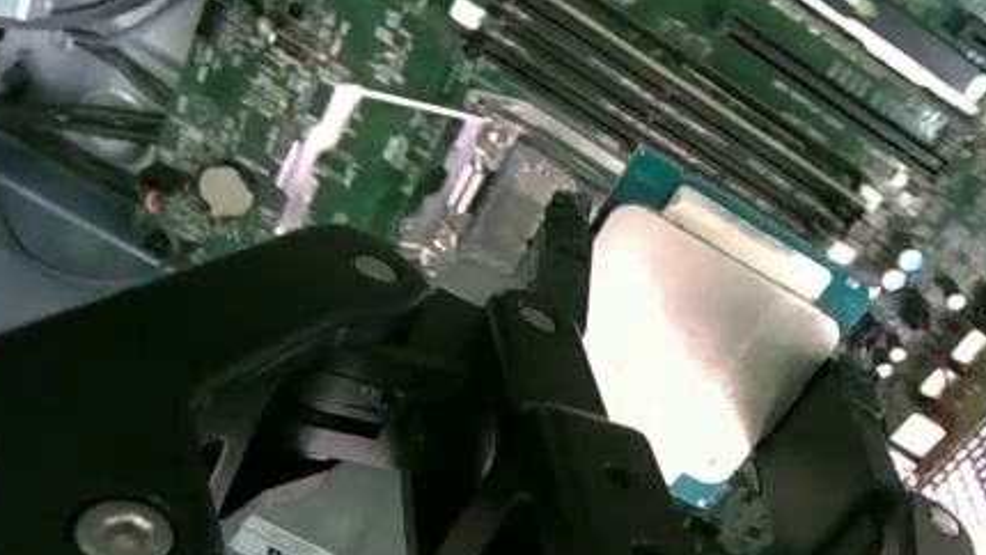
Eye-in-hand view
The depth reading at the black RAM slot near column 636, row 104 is 315 millimetres.
